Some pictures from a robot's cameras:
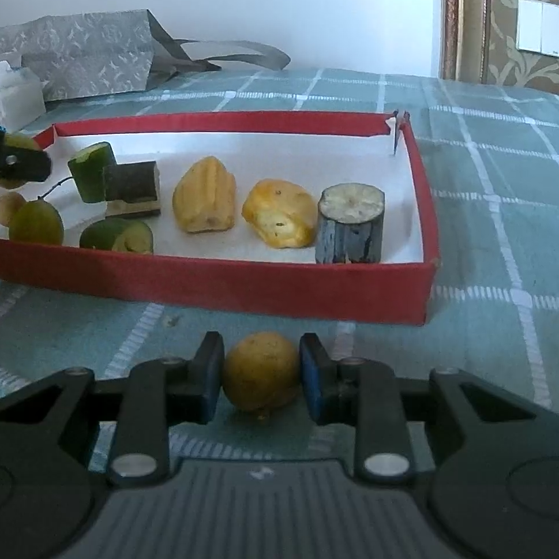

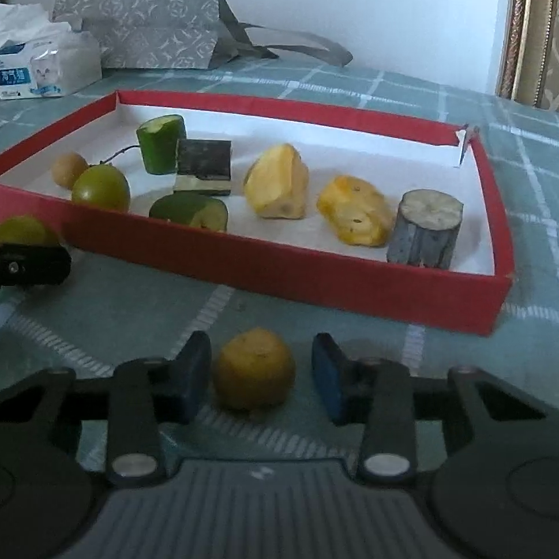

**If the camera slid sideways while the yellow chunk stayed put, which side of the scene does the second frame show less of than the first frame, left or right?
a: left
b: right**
b

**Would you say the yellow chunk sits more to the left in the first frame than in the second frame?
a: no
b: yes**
b

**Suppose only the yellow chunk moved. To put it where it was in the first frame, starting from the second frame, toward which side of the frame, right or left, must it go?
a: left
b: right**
a

